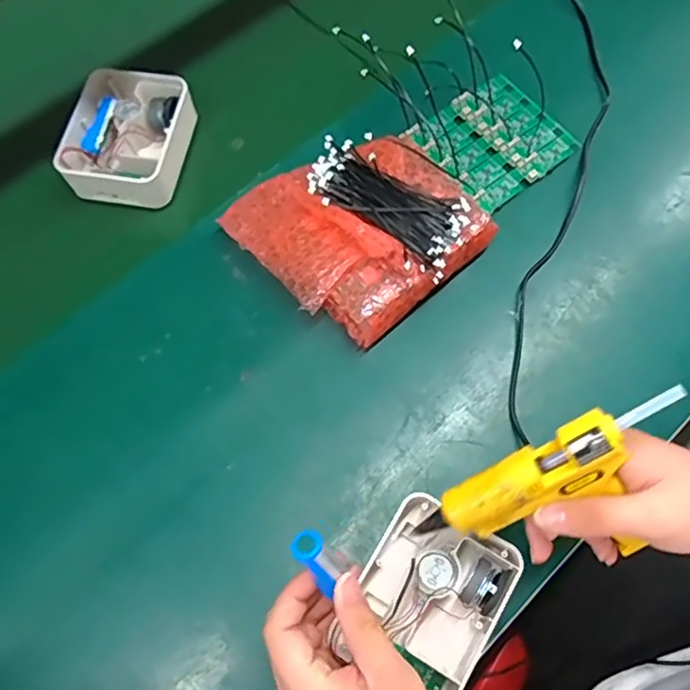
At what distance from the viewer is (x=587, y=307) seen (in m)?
0.518

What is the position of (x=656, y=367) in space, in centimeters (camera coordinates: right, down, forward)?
(27.8, 2.0, 49.6)

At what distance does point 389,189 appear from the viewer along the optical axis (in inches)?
20.37

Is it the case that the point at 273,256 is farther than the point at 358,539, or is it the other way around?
the point at 273,256

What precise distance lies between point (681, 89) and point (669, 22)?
8.7 centimetres

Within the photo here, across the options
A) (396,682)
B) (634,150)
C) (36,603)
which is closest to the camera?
(396,682)

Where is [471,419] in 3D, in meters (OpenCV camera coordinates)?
(0.108, 0.064, 0.483)

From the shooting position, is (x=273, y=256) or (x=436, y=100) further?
(x=436, y=100)

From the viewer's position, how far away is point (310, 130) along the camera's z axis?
606 millimetres

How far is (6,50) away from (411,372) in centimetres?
66.0

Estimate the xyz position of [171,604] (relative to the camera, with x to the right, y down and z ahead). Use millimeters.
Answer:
(-134, 201, 437)

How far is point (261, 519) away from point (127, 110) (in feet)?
1.356

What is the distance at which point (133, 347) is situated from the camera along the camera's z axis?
521 millimetres

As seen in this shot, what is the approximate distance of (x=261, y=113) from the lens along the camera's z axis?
618mm

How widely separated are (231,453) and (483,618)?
0.784 ft

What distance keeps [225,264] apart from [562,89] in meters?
0.386

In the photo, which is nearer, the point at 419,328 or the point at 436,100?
the point at 419,328

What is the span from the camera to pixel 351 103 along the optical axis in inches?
23.08

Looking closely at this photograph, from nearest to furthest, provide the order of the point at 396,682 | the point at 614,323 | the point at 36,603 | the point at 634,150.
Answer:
the point at 396,682
the point at 36,603
the point at 614,323
the point at 634,150

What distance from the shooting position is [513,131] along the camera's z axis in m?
0.592

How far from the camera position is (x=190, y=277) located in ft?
1.797

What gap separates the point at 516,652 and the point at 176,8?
2.925 feet

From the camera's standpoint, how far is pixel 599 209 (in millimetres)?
558
